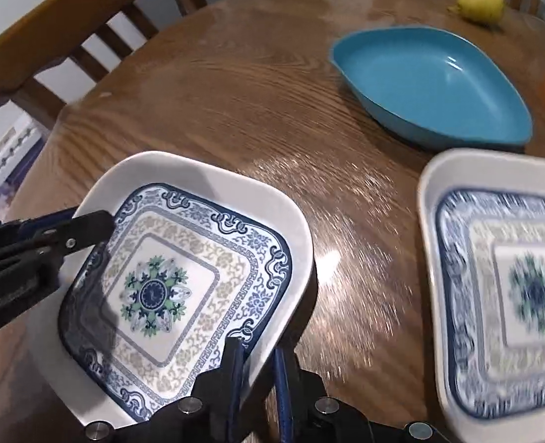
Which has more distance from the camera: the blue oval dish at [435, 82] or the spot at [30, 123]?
spot at [30, 123]
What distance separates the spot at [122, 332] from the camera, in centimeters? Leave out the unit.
14.7
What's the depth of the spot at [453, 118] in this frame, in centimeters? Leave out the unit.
18.5
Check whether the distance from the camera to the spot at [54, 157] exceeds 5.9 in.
Yes.
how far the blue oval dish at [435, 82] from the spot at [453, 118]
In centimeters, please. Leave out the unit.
4.0
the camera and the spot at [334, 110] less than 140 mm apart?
No.
